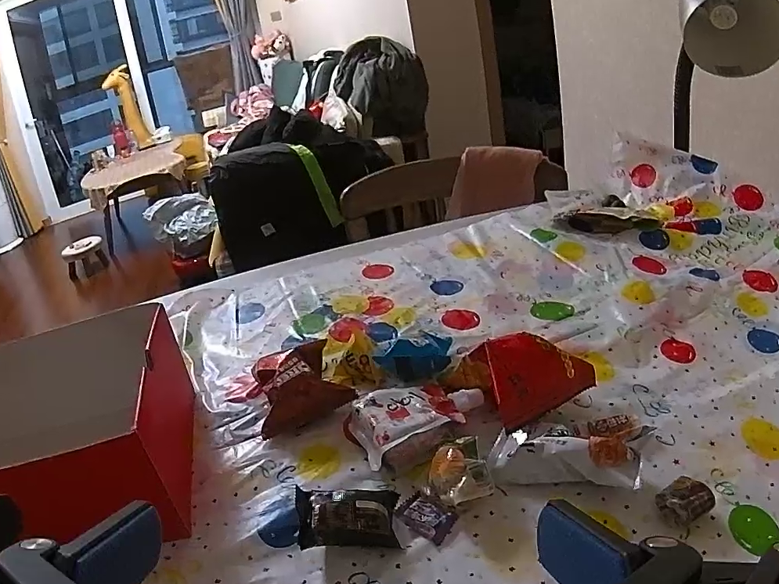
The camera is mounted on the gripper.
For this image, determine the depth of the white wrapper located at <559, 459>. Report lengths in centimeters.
38.6 cm.
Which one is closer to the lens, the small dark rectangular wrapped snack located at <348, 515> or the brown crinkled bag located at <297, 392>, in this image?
The small dark rectangular wrapped snack.
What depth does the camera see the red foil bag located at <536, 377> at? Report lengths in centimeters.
44.5 cm.
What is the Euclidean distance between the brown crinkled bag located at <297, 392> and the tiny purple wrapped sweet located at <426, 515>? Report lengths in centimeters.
16.6 cm.
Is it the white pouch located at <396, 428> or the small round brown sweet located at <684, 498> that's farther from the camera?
The white pouch.
